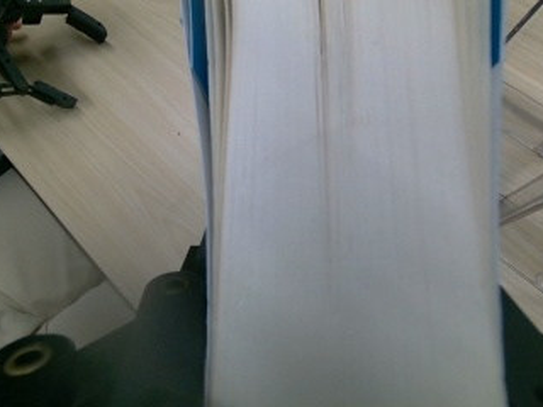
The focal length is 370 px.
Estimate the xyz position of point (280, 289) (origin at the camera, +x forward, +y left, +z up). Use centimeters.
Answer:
(6.2, -0.2, -1.4)

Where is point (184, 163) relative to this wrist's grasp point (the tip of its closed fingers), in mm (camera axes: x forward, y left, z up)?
(241, 92, 45)

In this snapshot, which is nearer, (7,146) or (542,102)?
(542,102)

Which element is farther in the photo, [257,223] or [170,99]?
[170,99]

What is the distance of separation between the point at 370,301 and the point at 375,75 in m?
0.039

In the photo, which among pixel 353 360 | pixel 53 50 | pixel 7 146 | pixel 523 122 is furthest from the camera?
pixel 53 50

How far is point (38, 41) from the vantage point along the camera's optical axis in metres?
0.416

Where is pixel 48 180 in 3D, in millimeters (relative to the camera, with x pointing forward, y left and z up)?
(362, 222, 23)

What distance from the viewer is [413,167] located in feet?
0.207

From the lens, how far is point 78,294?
0.456 m

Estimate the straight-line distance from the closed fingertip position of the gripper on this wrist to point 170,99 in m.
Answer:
0.309

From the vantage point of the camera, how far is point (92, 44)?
40.8cm

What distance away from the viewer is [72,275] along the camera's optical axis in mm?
453

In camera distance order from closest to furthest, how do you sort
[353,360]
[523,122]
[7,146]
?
[353,360] → [523,122] → [7,146]

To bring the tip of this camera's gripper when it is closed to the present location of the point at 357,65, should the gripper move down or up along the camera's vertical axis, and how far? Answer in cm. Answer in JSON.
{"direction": "up", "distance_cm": 3.1}

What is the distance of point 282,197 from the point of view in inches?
2.55

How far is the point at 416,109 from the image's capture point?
0.064 m

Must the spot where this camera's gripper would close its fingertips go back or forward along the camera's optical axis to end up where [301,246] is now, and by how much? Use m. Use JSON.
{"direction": "back", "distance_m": 0.050}

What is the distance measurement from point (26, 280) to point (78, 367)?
0.448 m

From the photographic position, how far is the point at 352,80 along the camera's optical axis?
66mm

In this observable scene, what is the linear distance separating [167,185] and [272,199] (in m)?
0.301

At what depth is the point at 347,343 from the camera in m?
0.060

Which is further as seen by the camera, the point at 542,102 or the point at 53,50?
the point at 53,50

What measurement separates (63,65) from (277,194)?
0.437 meters

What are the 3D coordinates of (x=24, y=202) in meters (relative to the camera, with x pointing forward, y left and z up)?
(0.447, 0.303, 0.001)

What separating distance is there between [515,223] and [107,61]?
0.429 m

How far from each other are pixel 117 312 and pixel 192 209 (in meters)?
0.171
